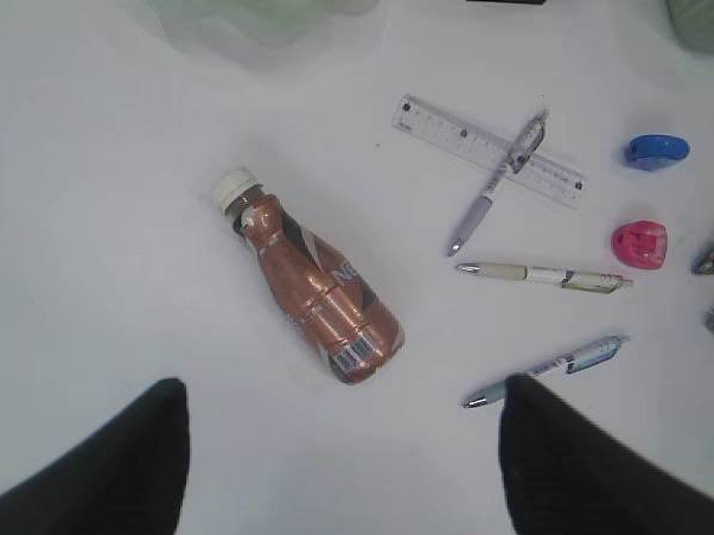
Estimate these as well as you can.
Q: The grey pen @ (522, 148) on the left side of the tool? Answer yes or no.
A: No
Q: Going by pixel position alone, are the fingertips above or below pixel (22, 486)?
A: The fingertips appear above pixel (22, 486) in the 2D image.
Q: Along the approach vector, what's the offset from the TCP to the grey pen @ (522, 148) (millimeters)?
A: 370 mm in the pointing direction.
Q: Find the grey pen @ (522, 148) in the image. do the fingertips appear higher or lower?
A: The fingertips are lower in the image.
